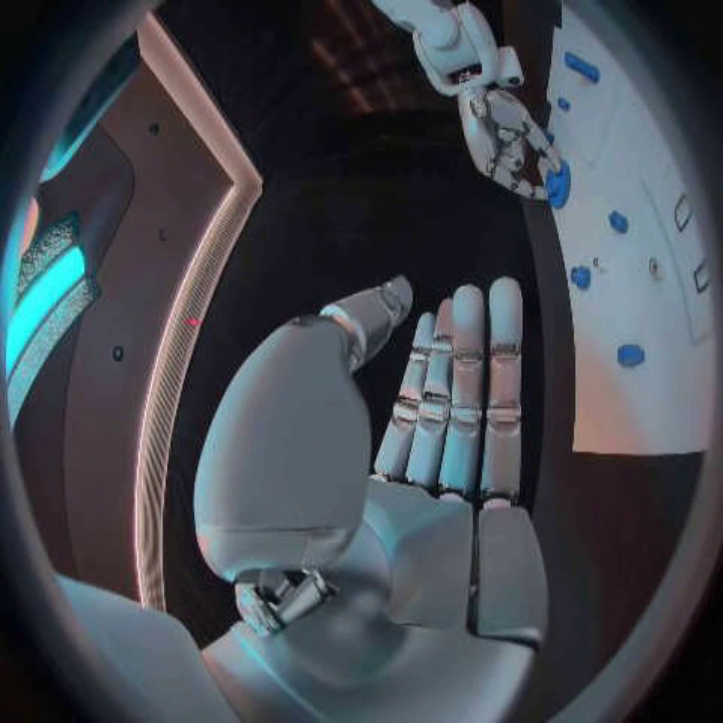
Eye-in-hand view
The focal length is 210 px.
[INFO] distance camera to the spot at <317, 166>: 115 centimetres
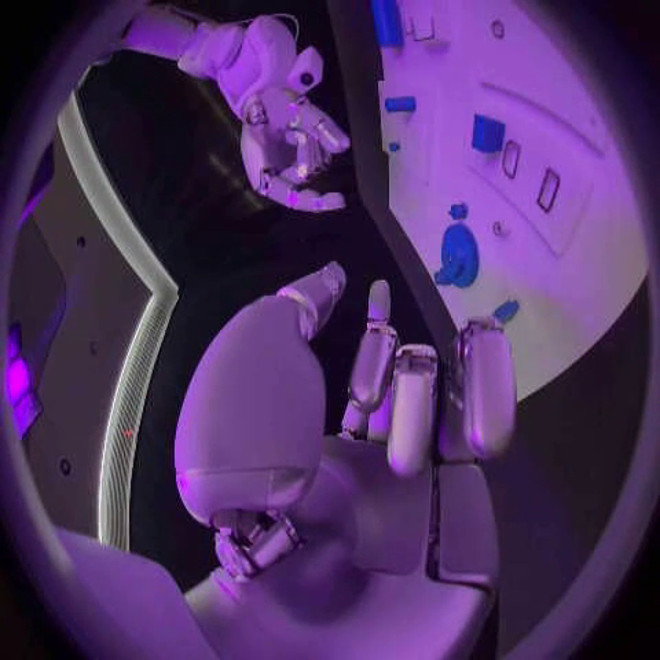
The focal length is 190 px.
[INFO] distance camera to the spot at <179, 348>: 96 centimetres
